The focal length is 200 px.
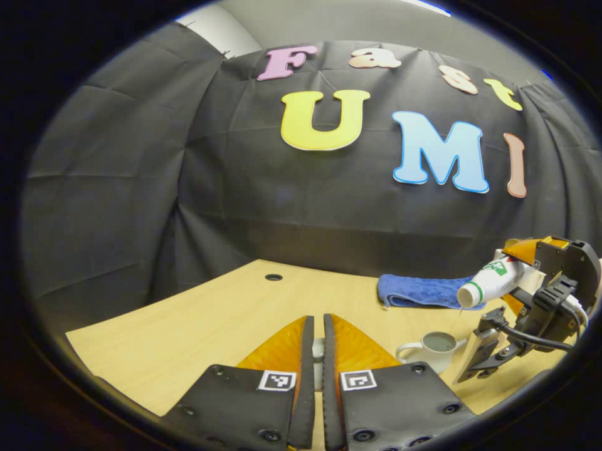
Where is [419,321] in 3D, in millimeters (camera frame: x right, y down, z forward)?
(270, 255, 351)

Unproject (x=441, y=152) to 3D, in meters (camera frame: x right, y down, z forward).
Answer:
(0.501, -0.304, 0.540)

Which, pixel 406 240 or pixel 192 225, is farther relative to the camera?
pixel 192 225

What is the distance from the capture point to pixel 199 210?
76.7 centimetres

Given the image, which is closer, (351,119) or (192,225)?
(351,119)

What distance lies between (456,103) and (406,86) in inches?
9.63

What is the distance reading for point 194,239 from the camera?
2.556 ft

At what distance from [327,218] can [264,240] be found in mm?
265

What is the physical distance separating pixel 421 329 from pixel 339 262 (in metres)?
0.41

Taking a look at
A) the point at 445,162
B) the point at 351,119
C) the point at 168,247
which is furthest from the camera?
the point at 168,247

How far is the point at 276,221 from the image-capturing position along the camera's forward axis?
2.400ft

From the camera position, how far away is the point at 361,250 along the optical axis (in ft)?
2.17

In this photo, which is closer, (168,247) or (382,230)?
(382,230)

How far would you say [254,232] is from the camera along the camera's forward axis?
763mm

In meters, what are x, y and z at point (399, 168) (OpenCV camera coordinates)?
(0.337, -0.228, 0.603)

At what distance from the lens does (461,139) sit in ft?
1.65

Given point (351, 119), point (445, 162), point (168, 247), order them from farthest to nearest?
point (168, 247)
point (351, 119)
point (445, 162)

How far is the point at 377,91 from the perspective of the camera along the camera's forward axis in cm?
62.5

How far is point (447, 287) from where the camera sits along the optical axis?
46.7cm

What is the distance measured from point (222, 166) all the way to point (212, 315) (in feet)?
2.04

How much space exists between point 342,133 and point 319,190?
0.26 m

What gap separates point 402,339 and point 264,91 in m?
1.13

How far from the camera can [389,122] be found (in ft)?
2.01
